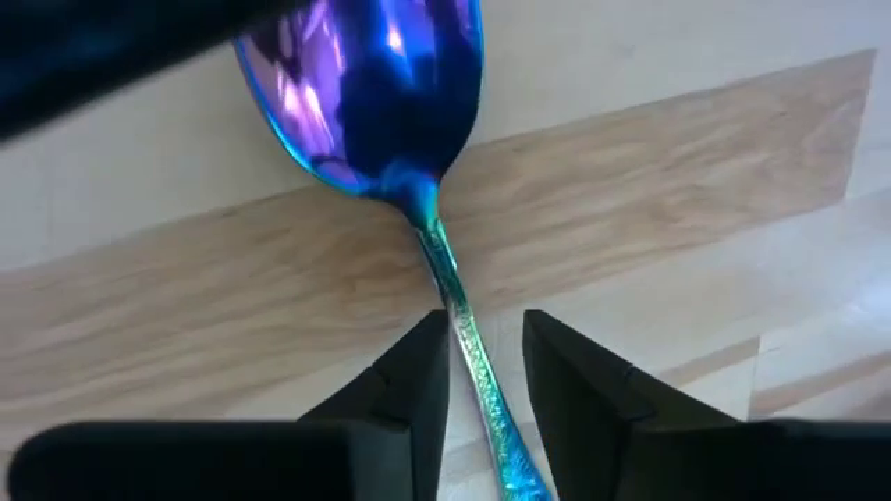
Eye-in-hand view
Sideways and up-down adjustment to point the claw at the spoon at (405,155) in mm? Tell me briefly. Move the gripper 19 millimetres left and 43 millimetres up.
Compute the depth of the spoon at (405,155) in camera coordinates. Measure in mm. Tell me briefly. About 89 millimetres.
